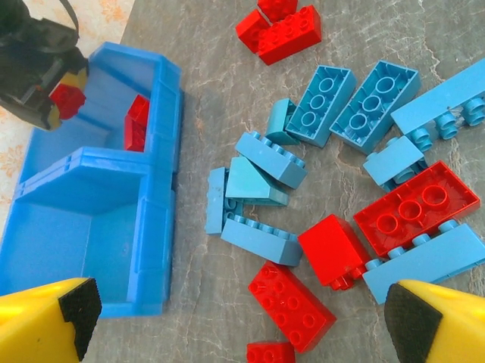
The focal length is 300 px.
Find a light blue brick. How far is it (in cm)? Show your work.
Pixel: (276, 245)
Edge pixels: (258, 255), (268, 225)
Apparent span = sqrt((268 - 258)**2 + (255 - 225)**2) = 32 px
Physical span ~ 2.5 cm
Depth = focal length * physical span / apparent span = 300 * 2.5 / 32 = 23.4 cm
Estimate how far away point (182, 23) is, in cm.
48.6
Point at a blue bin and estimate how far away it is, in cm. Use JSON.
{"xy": [92, 215], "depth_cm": 47.5}
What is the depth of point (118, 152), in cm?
31.4
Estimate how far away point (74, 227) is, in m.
0.456
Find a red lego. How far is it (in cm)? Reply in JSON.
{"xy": [435, 197], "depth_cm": 18.2}
